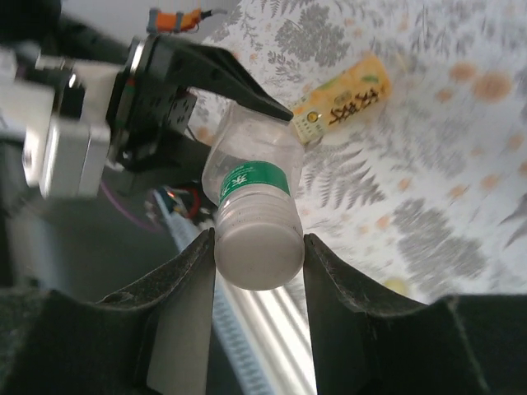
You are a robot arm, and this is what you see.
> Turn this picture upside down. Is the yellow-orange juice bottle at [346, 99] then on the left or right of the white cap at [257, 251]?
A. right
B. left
B
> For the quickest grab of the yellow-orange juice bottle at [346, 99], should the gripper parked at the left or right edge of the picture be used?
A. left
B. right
B
